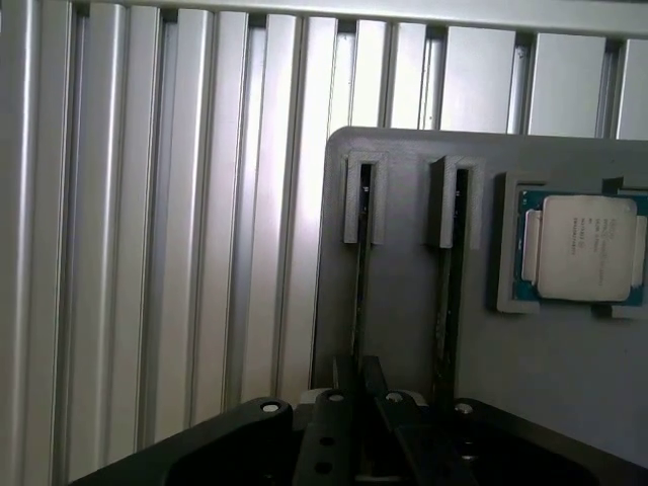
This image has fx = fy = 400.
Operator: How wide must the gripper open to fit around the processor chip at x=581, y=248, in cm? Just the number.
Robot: 4.0
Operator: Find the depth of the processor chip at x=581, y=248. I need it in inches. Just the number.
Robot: 6.2
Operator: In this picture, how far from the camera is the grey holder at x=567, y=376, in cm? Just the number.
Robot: 17.5
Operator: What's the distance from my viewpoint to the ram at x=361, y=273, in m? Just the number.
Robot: 0.169
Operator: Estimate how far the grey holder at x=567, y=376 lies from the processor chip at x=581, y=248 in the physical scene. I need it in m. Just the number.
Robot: 0.059
